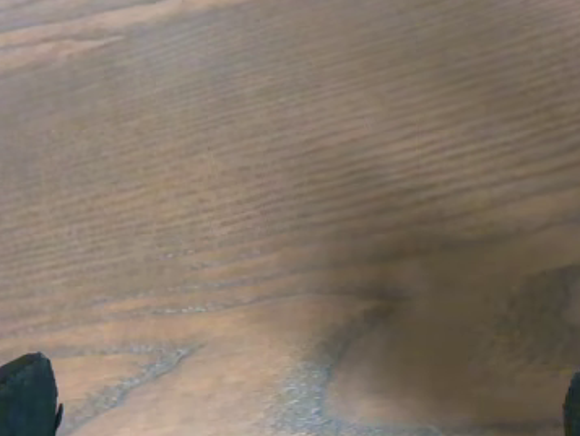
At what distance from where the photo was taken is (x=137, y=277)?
0.239m

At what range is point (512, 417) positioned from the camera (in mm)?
185

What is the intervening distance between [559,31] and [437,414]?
0.581ft

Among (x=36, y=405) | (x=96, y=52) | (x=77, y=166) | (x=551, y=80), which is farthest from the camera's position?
(x=96, y=52)

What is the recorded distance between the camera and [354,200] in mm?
228

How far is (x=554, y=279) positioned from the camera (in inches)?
7.79

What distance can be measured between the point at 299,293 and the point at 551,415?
103 millimetres

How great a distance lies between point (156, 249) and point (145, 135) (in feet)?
0.204

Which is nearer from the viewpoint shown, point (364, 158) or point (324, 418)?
point (324, 418)

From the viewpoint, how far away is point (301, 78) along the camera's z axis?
0.258 m

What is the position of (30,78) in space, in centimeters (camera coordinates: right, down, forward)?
(-14.7, -7.9, 30.1)

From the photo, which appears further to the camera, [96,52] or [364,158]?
[96,52]

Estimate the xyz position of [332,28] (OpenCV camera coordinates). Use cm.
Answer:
(2.2, -9.6, 26.5)

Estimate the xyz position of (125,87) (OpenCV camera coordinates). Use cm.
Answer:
(-8.7, -7.0, 28.2)

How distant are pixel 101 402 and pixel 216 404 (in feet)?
0.166

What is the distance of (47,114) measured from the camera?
28.7cm

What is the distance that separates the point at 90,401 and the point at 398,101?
7.37 inches

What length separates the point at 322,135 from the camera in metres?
0.244

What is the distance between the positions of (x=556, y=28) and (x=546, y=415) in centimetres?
16.8

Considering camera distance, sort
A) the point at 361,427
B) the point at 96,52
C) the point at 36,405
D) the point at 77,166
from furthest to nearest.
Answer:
the point at 96,52
the point at 77,166
the point at 361,427
the point at 36,405

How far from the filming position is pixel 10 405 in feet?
0.275

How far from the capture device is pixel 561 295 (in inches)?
7.68

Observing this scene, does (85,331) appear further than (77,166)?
No
